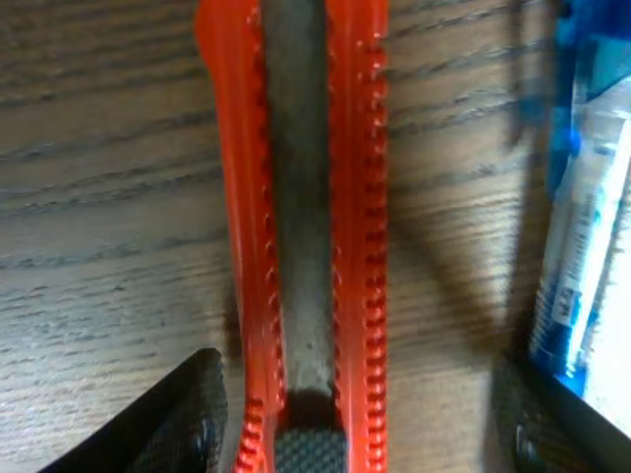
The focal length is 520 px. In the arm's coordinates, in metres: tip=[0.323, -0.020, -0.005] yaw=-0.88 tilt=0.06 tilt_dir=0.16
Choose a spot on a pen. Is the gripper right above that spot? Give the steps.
Pen: at (617, 5)
Spot straight below the gripper: (361, 373)
Offset right in the image ≈ 0.036 m
Offset up in the image ≈ 0.065 m
Image right, in the arm's axes = (cos(yaw), sin(yaw)) = (cos(-0.88), sin(-0.88)) = (0.637, -0.771)
Image up, in the arm's axes = (-sin(yaw), cos(yaw)) = (0.771, 0.637)
Move = offset right × image right + offset up × image up = 0.036 × (0.637, -0.771) + 0.065 × (0.771, 0.637) = (0.073, 0.014) m
New position = tip + move = (0.323, -0.020) + (0.073, 0.014) = (0.396, -0.006) m
Distance to move = √(0.073² + 0.014²) = 0.074 m
Lined up (within 0.02 m)? 0.074 ≥ 0.02, so no
